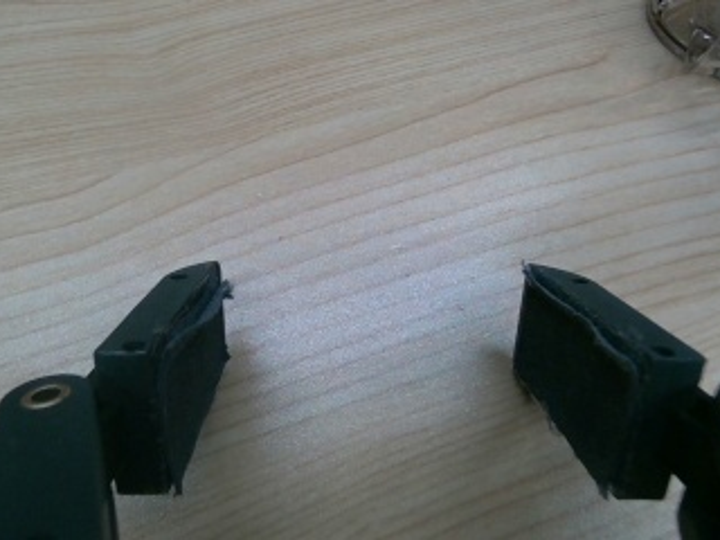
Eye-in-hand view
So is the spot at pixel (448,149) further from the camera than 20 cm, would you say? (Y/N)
N
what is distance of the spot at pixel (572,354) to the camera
7.8 cm
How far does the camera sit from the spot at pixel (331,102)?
14.6 cm
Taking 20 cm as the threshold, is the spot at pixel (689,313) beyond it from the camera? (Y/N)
N
